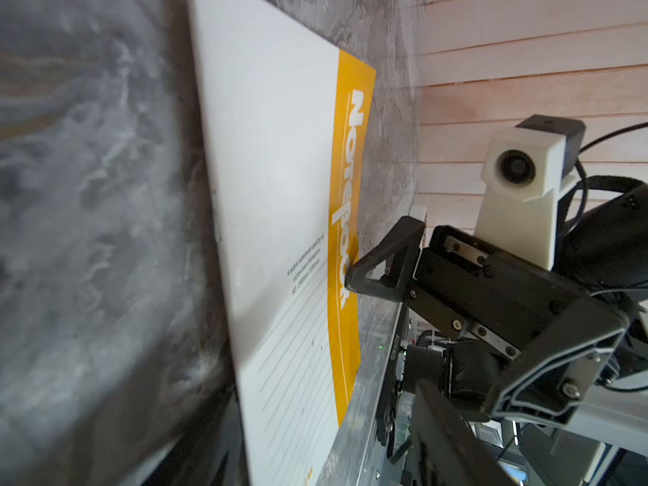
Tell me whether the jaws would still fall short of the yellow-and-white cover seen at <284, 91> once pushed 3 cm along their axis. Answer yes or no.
Yes.
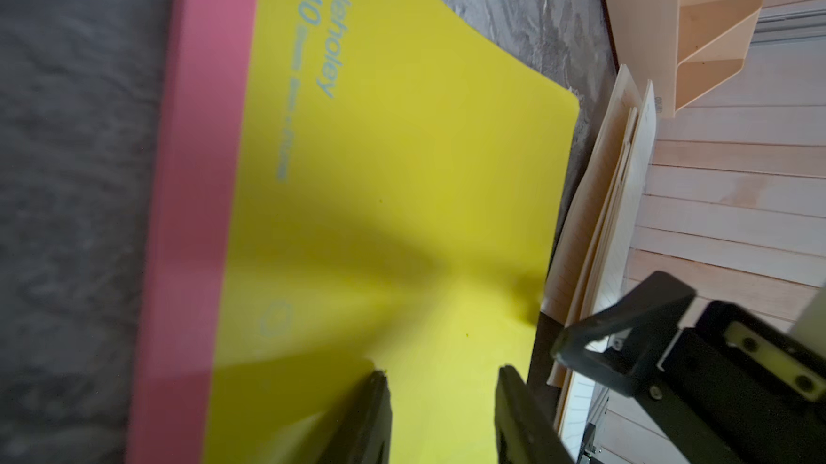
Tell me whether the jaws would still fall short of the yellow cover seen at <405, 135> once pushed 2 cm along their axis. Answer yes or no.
Yes.
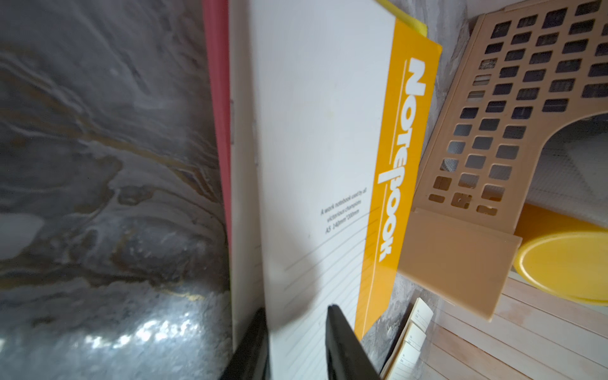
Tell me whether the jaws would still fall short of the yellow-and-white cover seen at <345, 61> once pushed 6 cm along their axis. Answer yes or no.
No.
